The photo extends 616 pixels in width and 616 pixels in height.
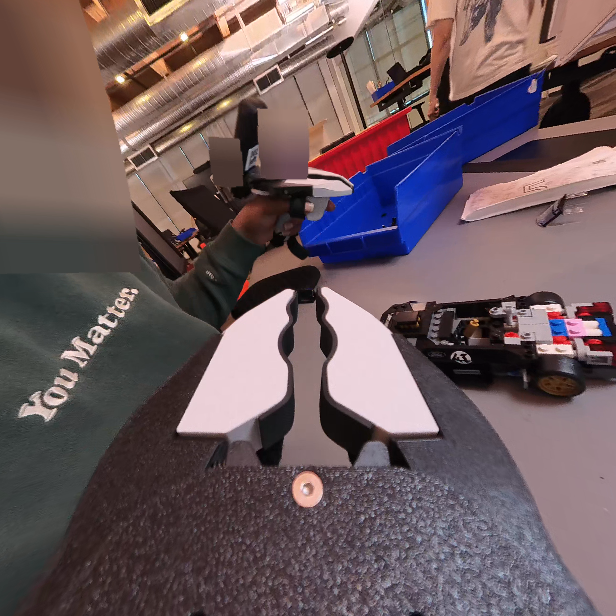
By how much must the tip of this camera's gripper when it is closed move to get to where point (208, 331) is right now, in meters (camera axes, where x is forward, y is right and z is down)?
(0.159, -0.117, 0.036)

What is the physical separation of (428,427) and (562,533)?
0.122 m

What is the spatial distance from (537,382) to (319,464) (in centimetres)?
15.4

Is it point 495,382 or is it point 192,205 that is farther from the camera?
point 192,205

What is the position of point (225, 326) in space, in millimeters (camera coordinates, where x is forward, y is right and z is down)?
(506, -162, 36)

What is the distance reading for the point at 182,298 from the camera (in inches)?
16.68

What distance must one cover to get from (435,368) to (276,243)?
41.2 cm

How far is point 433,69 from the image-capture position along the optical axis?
1488 mm

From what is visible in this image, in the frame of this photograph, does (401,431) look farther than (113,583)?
Yes

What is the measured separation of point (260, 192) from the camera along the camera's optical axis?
1.201 ft

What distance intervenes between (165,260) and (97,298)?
586 mm

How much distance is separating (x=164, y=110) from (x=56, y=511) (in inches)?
261.56

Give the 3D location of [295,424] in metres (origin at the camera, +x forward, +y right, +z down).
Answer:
(0.233, -0.011, 0.105)

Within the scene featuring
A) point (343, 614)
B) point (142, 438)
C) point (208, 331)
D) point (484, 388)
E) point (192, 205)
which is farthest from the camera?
point (192, 205)

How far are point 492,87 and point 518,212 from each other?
1.465 metres

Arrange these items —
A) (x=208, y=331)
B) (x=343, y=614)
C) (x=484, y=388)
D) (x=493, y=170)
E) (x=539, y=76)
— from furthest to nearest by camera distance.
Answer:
1. (x=539, y=76)
2. (x=493, y=170)
3. (x=208, y=331)
4. (x=484, y=388)
5. (x=343, y=614)

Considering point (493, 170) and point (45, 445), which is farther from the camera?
point (493, 170)

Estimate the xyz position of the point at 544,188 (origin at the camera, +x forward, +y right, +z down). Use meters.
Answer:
(0.354, 0.324, -0.164)

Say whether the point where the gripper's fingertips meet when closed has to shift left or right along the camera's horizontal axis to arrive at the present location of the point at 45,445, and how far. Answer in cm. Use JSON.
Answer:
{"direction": "left", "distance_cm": 15.0}

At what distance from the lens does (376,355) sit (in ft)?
0.281

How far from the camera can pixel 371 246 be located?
1.339 feet

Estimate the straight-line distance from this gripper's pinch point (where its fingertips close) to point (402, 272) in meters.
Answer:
0.253

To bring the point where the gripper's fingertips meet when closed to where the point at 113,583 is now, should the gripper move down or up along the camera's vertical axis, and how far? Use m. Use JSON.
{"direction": "down", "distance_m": 0.050}

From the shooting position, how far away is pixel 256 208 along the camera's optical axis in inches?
15.24

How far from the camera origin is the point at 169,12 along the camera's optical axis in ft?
8.167

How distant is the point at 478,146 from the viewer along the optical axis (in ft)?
2.000

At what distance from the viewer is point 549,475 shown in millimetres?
132
